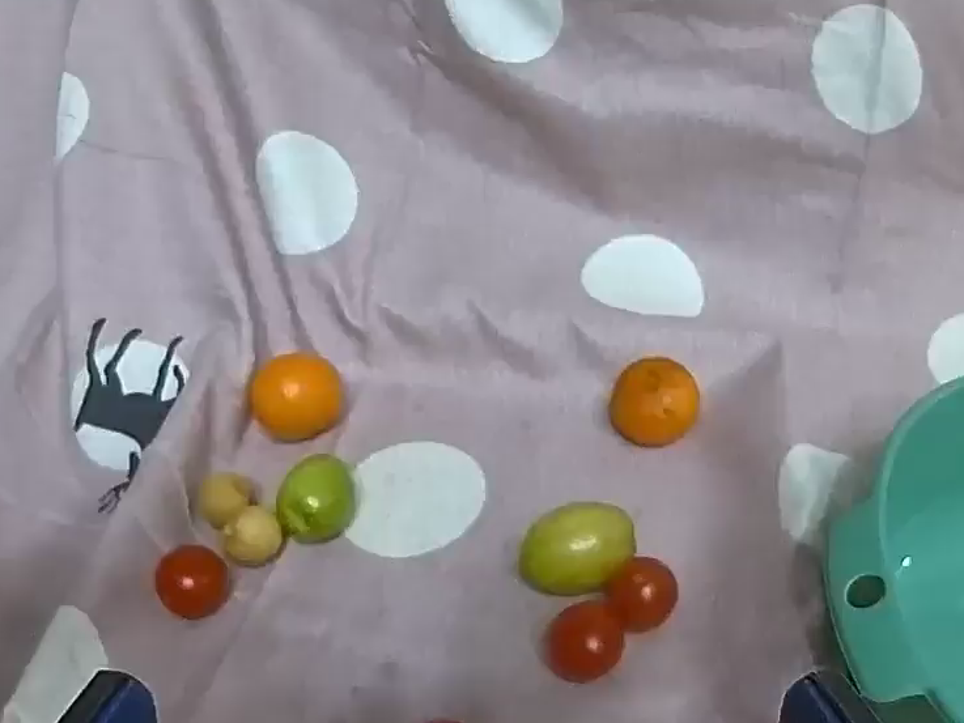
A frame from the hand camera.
### Would a 2 cm gap between the fingers be wide enough for one of the oranges?
No.

### which direction does the pink cloth seen at (607, 144) need to be dragged to reach the oranges, right or left?
Left.

### Using the pink cloth seen at (607, 144) as the anchor, which vertical direction in the image is the oranges? Answer up or down.
Down.

